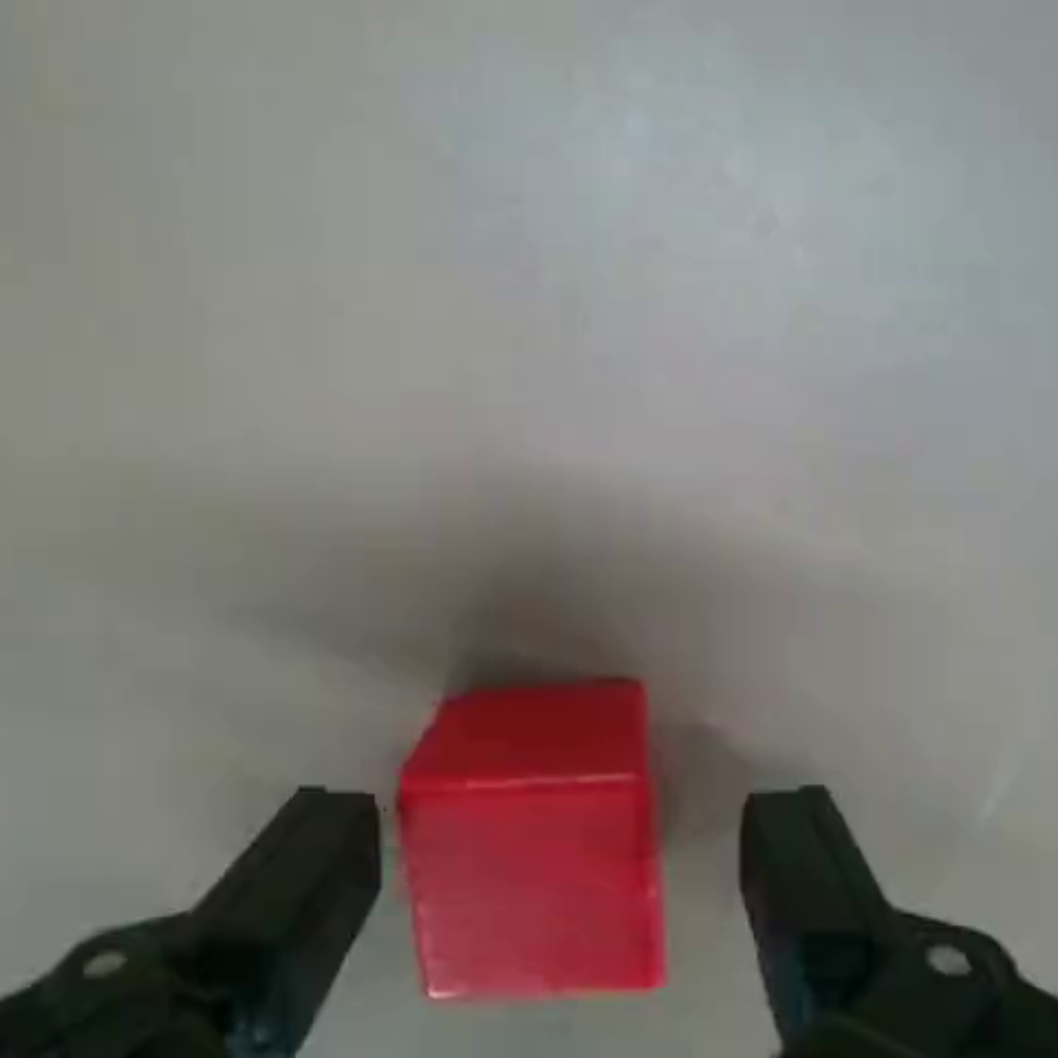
> Does the red cube at [527, 783] measure wider than 3 cm across? (yes/no)
yes
> Could you estimate how far the red cube at [527, 783] is from the camera, in centimetres?
15.4 cm
